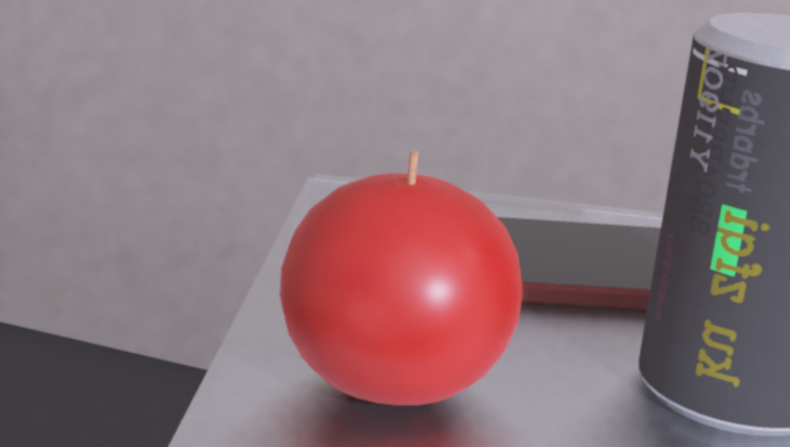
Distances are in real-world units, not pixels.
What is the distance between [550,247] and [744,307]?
141mm

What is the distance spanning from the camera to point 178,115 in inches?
119.71

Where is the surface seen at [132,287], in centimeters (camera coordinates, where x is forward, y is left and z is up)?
(322.8, 64.4, -15.7)

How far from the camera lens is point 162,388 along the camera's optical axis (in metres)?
3.126

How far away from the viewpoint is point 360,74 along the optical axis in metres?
2.870

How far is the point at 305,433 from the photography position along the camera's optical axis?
1.278 feet

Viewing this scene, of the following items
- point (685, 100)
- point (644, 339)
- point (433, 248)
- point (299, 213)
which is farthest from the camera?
point (299, 213)

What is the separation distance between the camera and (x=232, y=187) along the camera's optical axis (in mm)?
3055

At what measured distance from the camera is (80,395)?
3062mm

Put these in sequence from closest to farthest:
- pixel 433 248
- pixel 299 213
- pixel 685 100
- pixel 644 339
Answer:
pixel 433 248 → pixel 685 100 → pixel 644 339 → pixel 299 213

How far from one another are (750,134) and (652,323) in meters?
0.076

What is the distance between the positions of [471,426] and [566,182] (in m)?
2.429

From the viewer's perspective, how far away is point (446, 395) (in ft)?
1.298

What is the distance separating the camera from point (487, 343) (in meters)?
0.387

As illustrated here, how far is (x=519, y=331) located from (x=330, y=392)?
0.087 meters

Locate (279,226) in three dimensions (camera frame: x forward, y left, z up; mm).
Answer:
(3050, 269, -8)

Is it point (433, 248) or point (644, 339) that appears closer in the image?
point (433, 248)

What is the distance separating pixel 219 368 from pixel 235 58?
2.579m

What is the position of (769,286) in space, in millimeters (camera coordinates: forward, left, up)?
(391, -112, -19)

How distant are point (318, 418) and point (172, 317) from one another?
113.10 inches

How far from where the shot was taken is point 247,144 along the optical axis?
300.9cm

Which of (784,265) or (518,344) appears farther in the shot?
(518,344)

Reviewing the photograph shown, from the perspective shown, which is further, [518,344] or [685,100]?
[518,344]
